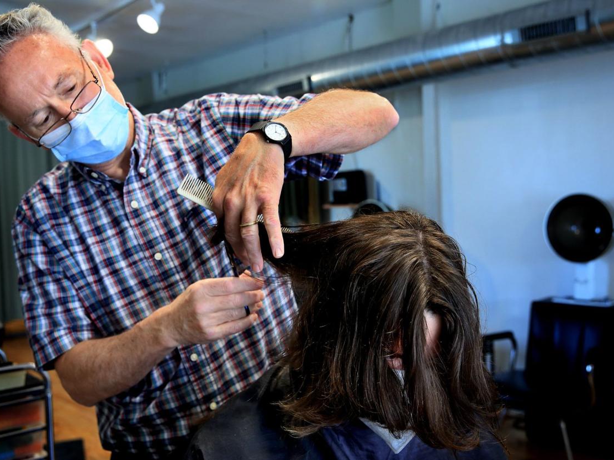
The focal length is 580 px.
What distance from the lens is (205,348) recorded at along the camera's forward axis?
126cm

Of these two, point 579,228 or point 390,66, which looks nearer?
point 579,228

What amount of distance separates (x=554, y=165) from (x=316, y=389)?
3.49 metres

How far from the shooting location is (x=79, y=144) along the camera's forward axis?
123 centimetres

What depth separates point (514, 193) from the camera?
423cm

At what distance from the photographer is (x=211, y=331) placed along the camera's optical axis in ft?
3.36

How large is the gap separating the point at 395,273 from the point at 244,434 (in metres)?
0.43

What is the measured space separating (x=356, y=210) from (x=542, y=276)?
336cm

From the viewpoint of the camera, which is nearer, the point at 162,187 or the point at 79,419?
the point at 162,187

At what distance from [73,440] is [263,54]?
4176 millimetres

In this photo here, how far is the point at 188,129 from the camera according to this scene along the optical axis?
4.45ft

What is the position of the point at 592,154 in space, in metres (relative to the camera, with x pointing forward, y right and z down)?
(3.81, 1.85, -0.49)

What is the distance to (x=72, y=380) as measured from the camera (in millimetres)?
1230

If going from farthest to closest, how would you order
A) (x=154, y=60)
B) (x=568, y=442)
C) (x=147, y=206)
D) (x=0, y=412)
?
(x=154, y=60), (x=568, y=442), (x=0, y=412), (x=147, y=206)

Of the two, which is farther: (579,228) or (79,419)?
(79,419)

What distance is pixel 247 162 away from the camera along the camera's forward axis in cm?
97

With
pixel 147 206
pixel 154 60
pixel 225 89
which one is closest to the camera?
pixel 147 206

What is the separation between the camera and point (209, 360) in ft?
4.12

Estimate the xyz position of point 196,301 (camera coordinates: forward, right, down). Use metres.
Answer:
(1.01, -0.19, 0.12)

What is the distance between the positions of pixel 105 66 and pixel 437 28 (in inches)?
136

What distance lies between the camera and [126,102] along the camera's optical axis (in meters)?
1.35

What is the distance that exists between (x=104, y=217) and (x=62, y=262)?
134 mm

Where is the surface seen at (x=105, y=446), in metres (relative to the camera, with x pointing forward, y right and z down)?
(1.34, -0.47, 0.50)
